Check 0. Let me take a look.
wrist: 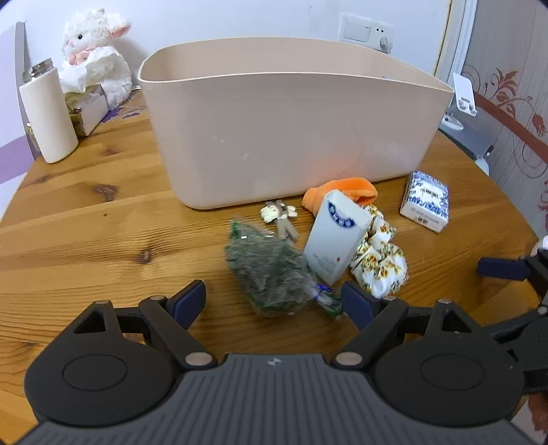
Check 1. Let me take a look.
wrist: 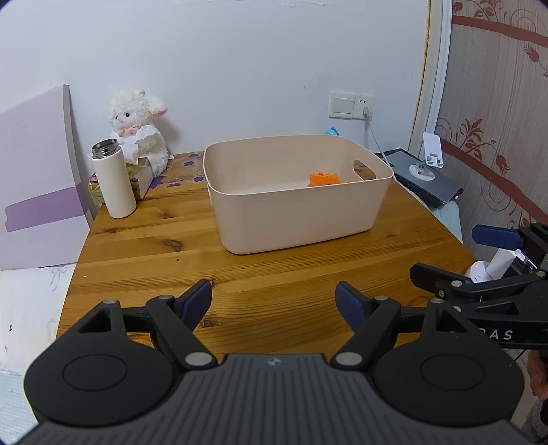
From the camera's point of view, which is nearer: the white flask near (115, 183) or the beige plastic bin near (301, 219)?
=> beige plastic bin
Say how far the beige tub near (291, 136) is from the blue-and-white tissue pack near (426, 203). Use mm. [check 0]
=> 142
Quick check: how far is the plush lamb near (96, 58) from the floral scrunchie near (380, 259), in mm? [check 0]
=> 520
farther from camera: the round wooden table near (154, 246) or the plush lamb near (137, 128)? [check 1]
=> plush lamb
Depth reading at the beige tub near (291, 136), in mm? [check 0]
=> 171
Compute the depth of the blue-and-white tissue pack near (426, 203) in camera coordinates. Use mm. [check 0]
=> 208
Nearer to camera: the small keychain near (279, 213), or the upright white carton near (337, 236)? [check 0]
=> upright white carton
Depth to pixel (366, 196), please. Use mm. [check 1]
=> 367
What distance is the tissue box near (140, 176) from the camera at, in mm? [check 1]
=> 501
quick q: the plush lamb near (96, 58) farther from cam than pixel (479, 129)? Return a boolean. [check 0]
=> false
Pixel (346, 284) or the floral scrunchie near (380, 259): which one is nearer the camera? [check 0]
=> pixel (346, 284)
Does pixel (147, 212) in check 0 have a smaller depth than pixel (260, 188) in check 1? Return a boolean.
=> true
